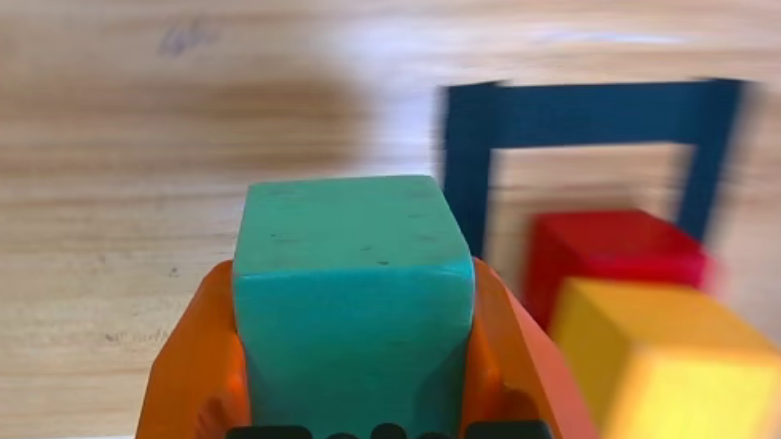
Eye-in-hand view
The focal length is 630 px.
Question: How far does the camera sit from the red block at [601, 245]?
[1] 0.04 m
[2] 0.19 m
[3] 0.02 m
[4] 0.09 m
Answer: 2

